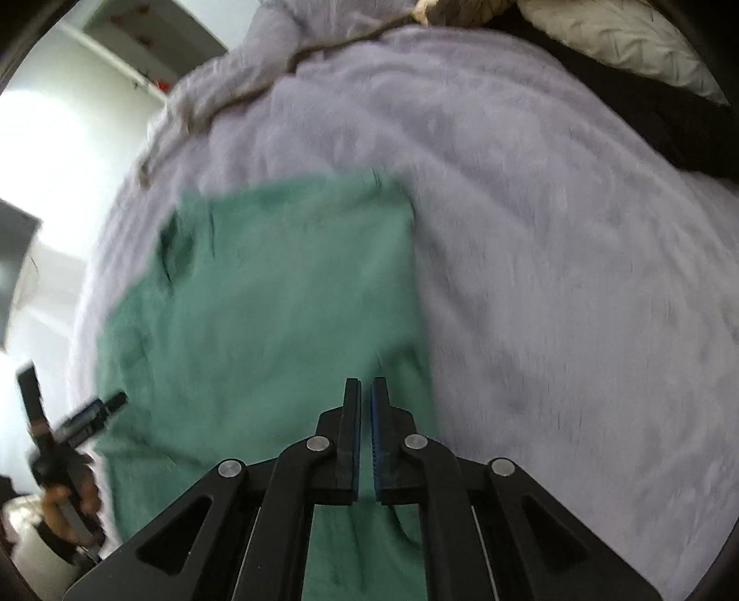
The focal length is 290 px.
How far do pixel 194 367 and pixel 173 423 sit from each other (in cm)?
6.7

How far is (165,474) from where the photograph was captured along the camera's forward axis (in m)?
0.184

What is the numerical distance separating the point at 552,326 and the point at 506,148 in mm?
133

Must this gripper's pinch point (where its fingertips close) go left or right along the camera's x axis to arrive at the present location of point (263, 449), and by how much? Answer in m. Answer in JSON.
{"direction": "left", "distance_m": 0.066}

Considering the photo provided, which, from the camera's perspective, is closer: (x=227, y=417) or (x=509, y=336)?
(x=509, y=336)

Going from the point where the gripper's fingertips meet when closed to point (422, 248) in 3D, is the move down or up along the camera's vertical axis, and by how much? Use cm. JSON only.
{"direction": "up", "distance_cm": 7.7}

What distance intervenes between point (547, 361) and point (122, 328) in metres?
0.445

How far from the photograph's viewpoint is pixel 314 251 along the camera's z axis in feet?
0.612

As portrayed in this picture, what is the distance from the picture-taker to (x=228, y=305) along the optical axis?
0.659 feet

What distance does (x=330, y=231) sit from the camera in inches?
7.34

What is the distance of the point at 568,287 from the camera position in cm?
13.0

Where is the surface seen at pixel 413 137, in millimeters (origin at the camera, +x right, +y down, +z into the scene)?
(40, -146, 201)

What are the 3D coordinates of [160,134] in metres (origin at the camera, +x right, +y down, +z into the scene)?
(-0.592, -0.522, 0.543)

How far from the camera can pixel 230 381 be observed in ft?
0.621

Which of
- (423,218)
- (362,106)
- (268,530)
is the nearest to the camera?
(268,530)

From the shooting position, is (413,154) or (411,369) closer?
(411,369)

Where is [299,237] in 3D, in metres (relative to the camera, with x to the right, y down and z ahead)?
(-0.046, -0.054, 0.195)

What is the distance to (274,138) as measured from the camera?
274 mm

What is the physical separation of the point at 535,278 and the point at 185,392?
0.282 m

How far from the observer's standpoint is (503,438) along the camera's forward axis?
4.92 inches

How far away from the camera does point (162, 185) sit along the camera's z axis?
43.2 cm

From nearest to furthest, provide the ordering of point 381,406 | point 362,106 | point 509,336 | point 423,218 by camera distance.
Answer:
1. point 381,406
2. point 509,336
3. point 423,218
4. point 362,106

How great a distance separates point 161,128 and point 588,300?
1.053 meters

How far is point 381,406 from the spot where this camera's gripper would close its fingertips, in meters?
0.032

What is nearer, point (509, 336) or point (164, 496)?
point (509, 336)

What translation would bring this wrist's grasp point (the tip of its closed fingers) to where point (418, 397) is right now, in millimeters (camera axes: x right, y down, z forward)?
(25, 5, 6)

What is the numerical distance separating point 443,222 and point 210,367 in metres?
0.202
